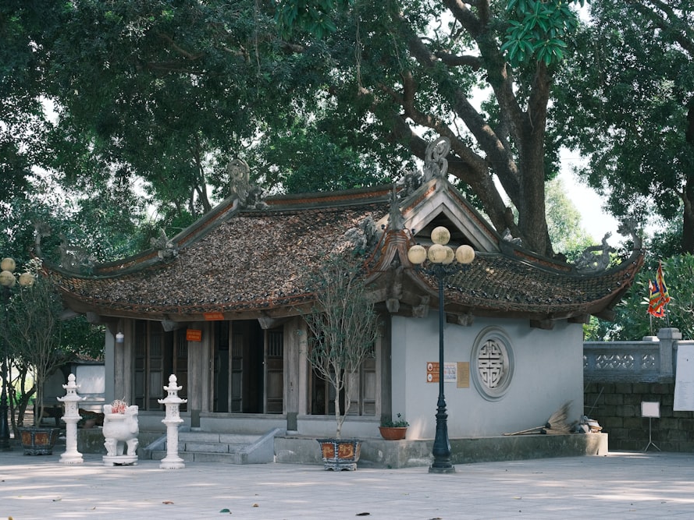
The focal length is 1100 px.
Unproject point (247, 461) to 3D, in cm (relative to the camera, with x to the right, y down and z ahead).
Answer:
(-175, 353, 1938)

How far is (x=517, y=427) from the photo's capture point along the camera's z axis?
21.3 metres

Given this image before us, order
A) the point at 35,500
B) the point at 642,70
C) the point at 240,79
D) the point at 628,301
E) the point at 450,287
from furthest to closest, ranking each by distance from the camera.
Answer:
the point at 628,301 > the point at 642,70 > the point at 240,79 > the point at 450,287 > the point at 35,500

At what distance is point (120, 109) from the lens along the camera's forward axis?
26885 mm

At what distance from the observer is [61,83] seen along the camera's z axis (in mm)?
23215

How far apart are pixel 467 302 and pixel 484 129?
12.5 m

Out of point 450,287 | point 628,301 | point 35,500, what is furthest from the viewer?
point 628,301

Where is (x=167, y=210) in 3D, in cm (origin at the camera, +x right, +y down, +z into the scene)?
(-671, -187, 4131)

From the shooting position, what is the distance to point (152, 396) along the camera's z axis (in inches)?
891

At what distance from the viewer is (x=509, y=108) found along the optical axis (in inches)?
1172

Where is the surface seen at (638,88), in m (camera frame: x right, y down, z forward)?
(7.55, -4.46, 28.61)

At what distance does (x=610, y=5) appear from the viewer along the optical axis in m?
26.0

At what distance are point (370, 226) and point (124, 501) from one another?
7855 millimetres

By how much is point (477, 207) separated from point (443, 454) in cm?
1834

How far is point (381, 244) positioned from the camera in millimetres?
18404

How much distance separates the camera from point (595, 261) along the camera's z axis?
23507 millimetres

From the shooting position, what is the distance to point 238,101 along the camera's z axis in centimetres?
2614

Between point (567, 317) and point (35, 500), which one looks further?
point (567, 317)

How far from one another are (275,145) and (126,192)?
18.9 feet

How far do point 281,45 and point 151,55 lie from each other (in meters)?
2.95

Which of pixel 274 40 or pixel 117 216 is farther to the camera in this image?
pixel 117 216

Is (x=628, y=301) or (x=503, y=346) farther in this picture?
(x=628, y=301)

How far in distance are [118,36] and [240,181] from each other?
4.09 m
